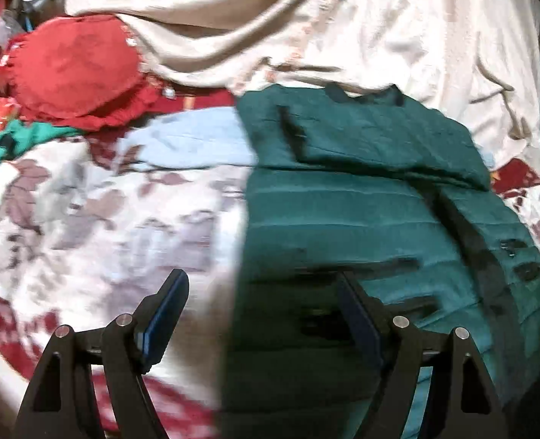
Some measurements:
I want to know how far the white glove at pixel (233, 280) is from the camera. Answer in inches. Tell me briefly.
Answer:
The camera can't see the white glove from here.
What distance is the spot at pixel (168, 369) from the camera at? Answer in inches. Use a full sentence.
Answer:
The distance from the camera to the spot at pixel (168, 369) is 5.1 inches.
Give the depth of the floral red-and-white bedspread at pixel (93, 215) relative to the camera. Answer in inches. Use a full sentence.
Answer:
The floral red-and-white bedspread at pixel (93, 215) is at a depth of 9.7 inches.
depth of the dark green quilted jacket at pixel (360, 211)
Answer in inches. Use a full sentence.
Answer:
The photo places the dark green quilted jacket at pixel (360, 211) at a depth of 8.5 inches.
